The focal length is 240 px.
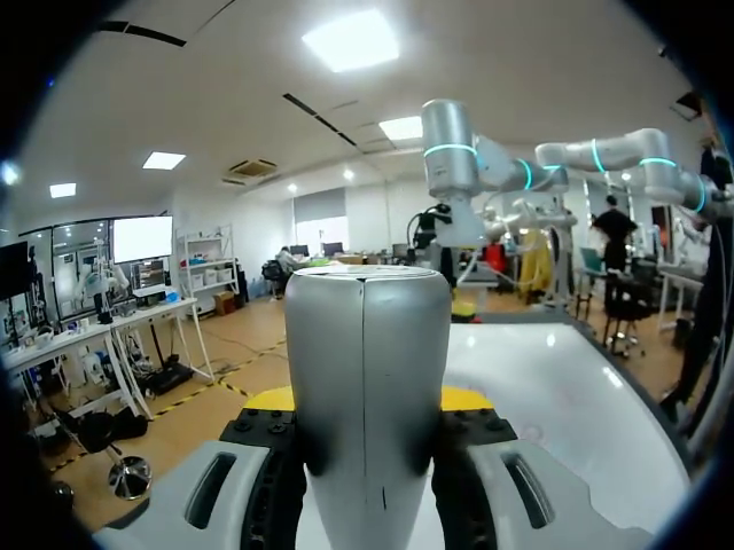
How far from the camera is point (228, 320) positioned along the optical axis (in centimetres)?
347.2

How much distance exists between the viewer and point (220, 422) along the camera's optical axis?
117.0 centimetres

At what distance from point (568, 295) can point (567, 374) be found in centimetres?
210.0

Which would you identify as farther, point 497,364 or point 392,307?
point 497,364

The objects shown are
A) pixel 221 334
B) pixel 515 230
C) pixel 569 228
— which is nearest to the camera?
pixel 515 230

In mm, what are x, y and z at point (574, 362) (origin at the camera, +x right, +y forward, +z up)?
(418, 356, -164)

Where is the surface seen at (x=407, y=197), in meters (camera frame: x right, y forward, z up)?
(0.710, 4.691, 1.756)

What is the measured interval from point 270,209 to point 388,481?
6.002 metres

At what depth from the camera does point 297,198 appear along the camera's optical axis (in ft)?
17.719

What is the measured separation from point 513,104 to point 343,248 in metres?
4.216

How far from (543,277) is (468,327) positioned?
318.6 cm

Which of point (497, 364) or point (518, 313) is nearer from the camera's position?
point (497, 364)

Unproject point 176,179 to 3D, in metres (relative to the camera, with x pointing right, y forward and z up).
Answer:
(-3.464, 2.925, 1.847)

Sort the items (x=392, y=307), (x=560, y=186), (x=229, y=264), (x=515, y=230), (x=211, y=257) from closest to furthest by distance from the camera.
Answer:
(x=392, y=307)
(x=560, y=186)
(x=515, y=230)
(x=211, y=257)
(x=229, y=264)

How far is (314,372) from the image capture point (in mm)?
65

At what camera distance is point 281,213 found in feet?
18.038

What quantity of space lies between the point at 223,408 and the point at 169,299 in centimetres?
91.5

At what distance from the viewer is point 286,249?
5.392 m

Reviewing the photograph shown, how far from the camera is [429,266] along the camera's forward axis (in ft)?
1.304

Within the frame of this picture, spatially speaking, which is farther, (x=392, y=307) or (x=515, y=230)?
(x=515, y=230)

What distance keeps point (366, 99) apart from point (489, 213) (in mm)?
1780

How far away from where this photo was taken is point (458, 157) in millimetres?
343

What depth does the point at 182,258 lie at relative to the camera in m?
3.471
